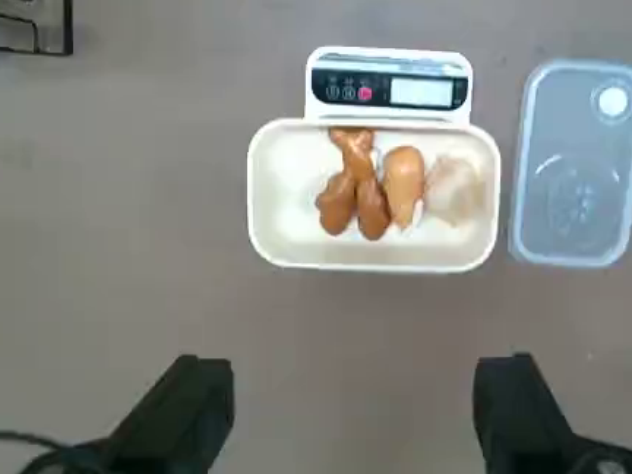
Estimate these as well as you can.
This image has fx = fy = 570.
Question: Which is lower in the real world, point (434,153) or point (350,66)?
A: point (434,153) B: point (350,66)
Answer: B

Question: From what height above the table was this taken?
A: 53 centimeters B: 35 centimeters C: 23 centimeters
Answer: A

